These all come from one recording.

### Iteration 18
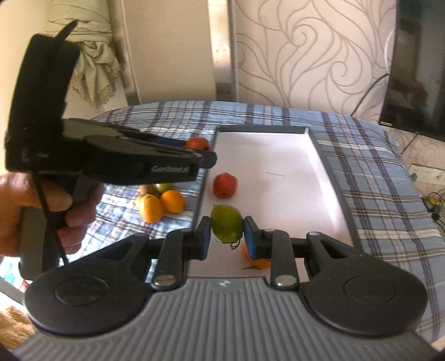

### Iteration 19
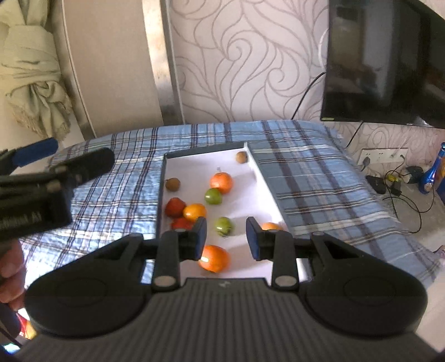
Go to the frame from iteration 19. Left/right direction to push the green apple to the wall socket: right.
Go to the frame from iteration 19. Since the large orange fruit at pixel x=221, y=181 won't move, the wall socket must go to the left in the image to meet it.
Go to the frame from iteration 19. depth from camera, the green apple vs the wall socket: closer
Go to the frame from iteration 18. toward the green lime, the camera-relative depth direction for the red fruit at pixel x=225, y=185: closer
